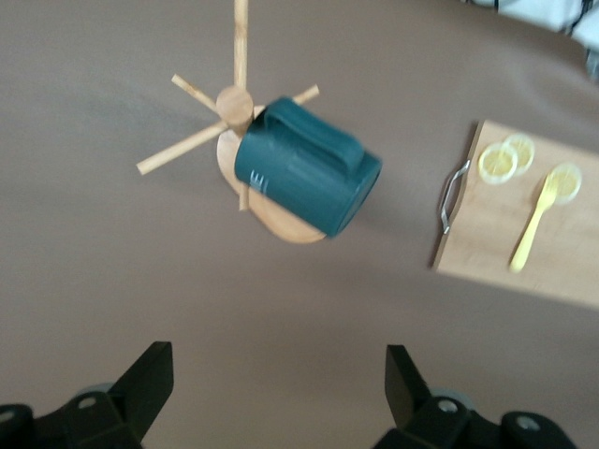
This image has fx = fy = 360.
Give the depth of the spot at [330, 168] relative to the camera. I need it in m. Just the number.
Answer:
0.265
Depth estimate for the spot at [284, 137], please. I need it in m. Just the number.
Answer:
0.265
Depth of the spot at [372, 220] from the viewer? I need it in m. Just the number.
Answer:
0.564
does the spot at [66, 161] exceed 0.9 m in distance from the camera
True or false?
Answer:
false
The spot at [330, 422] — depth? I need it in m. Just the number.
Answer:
0.615
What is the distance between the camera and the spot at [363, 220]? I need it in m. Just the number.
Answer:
0.563
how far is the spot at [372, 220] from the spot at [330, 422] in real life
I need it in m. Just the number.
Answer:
0.353
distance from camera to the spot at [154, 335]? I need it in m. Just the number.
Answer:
0.552
